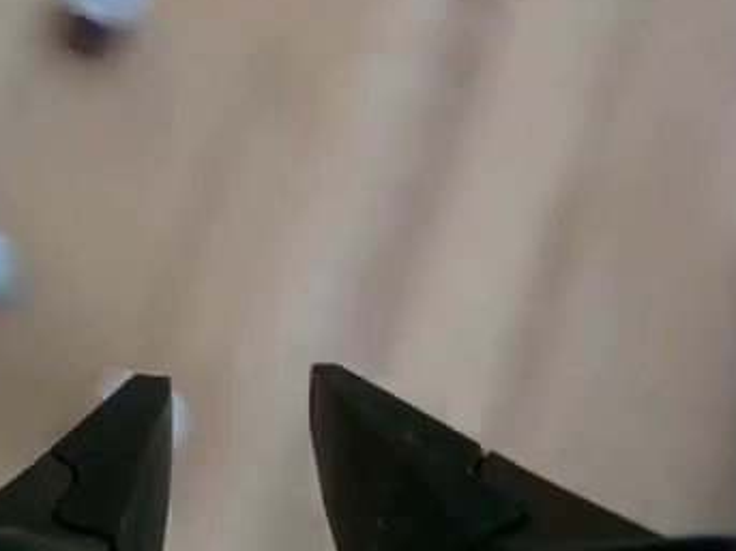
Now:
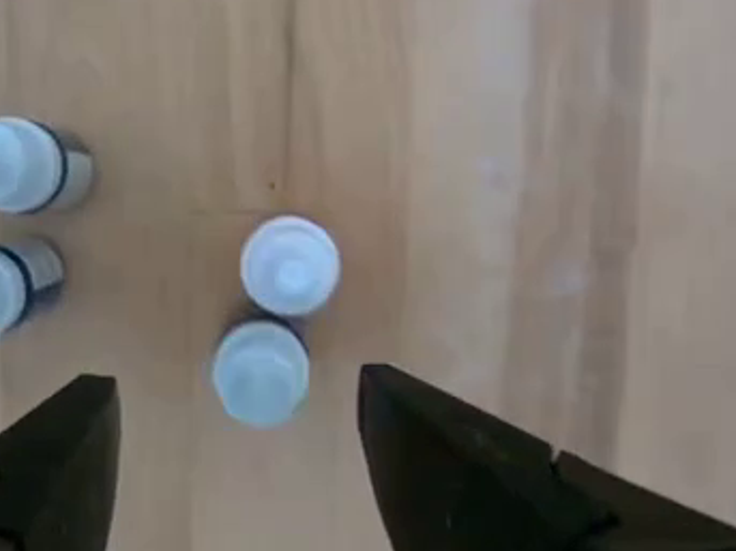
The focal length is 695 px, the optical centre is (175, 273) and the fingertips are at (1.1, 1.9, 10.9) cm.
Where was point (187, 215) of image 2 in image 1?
[72, 348]
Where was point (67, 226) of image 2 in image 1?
out of view
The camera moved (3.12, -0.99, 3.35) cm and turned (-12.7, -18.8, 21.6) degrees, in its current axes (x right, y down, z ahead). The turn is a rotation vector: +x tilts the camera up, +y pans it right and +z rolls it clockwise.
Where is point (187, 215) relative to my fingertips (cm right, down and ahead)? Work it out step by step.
Match in image 1: (72, 348)
Lens distortion: small
With the camera's turn undone = (72, 348) rotated by (12.7, 18.8, -21.6) degrees = (304, 185)
Disparity in x = 304 - 187 = 117 px
Pixels from centre = 304 - 175 = 129 px
Depth = (focal length * move right - pixels from centre * move ahead) / disparity = (695 * 3.12 - 129 * 3.35) / 117 = (2168.4 - 432.15) / 117 = 1736.25 / 117 = 14.8 cm
Right of the camera = (x - centre x) * depth / focal length = (187 - 175) * 14.8 / 695 = 0.3 cm
Down from the camera = (y - centre y) * depth / focal length = (215 - 273) * 14.8 / 695 = -1.2 cm
From the fingertips = (right, down, depth) - fingertips = (0.3, -1.2, 14.8) - (1.1, 1.9, 10.9) = (-0.8, -3.1, 3.9) cm
If I closed now, would that point be between the fingertips? no
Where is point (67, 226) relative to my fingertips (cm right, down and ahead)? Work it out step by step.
Match in image 1: out of view, so can't triangulate
Depth by eye ≈ 16.0 cm
Right of the camera = (x - centre x) * depth / focal length = (67 - 175) * 16.0 / 695 = -2.5 cm
Down from the camera = (y - centre y) * depth / focal length = (226 - 273) * 16.0 / 695 = -1.1 cm
From the fingertips = (right, down, depth) - fingertips = (-2.5, -1.1, 16.0) - (1.1, 1.9, 10.9) = (-3.6, -3.0, 5.1) cm
If I closed now, would that point be between the fingertips? no
